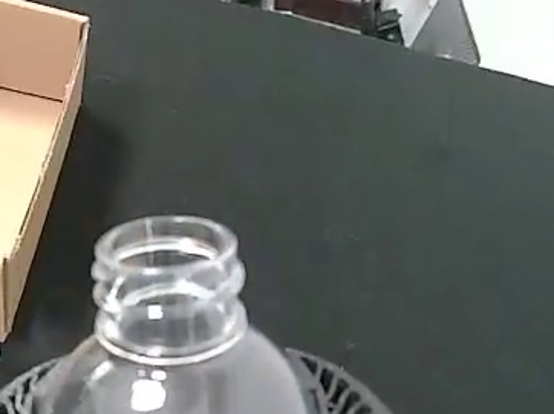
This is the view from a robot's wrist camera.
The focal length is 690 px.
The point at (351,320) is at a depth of 300 mm.
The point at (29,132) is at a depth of 333 mm.
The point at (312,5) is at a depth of 1488 mm.
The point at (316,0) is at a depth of 1480 mm.
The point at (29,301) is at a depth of 267 mm.
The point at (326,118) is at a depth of 384 mm.
